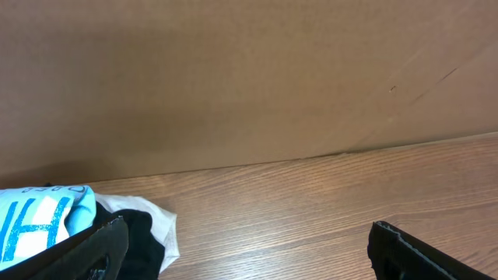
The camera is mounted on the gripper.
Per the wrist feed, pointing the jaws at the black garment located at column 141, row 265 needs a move down.
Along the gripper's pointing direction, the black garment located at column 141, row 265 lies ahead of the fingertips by 14.4 cm.
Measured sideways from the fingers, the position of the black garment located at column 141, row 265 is 13.7 cm to the left.
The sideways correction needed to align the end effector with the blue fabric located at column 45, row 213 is 19.1 cm to the left.
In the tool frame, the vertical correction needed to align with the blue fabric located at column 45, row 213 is 9.2 cm down.
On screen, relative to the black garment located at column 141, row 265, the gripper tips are higher.
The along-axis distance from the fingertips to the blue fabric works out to 10.9 cm.
